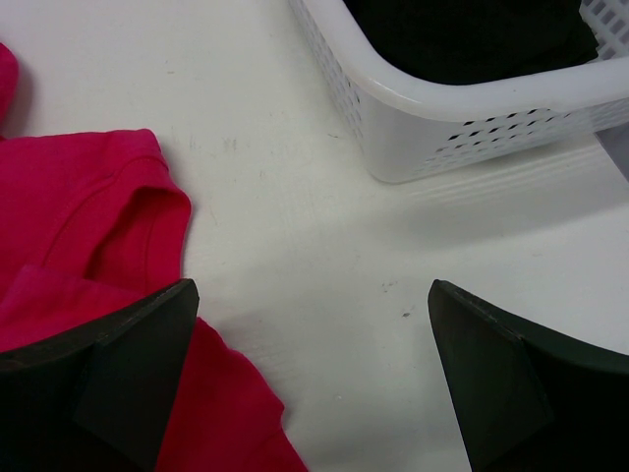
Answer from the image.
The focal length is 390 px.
If you guide a person sharing the camera's view toward the red cloth at column 94, row 213 by clock directions, with 12 straight ahead, is it closer to 3 o'clock or 9 o'clock?
A) 9 o'clock
B) 3 o'clock

A

To move the basket at column 418, row 128 farther from the frame's centre, would a left or right pan of the camera help?
A) right
B) left

B

If the camera turned away from the basket at column 418, row 128 by mistake, from which edge of the view would the basket at column 418, row 128 leave, left or right?
A) left
B) right

B

